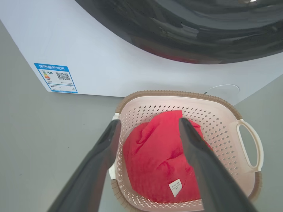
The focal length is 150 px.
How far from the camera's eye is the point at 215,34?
0.210 metres

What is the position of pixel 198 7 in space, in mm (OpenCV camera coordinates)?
(78, -135, 186)

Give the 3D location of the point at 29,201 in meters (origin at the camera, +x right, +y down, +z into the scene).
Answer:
(-0.243, 0.209, 0.323)

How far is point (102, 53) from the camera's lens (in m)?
0.289

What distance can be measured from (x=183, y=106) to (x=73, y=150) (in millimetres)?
302

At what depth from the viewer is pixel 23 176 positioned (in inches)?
13.46

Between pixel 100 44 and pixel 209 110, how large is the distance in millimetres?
297

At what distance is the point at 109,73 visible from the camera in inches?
13.67

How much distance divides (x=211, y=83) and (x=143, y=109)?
0.194 metres

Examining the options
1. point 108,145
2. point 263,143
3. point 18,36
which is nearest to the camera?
point 108,145

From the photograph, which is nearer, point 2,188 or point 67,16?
point 67,16

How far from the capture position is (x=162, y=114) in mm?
366

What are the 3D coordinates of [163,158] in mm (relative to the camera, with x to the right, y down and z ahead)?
(46, 110, 303)

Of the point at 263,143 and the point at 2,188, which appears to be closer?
the point at 2,188

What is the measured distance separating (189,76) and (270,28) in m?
0.179

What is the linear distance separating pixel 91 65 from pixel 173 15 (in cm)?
20.5

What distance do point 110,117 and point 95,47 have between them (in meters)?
0.212

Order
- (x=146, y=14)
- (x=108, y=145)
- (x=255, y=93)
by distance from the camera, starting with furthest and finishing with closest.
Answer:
(x=255, y=93)
(x=146, y=14)
(x=108, y=145)

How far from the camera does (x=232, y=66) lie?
0.310 m

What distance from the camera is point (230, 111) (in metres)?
0.330

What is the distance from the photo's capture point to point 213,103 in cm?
34.3

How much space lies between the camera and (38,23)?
0.766 feet

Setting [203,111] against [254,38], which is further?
[203,111]
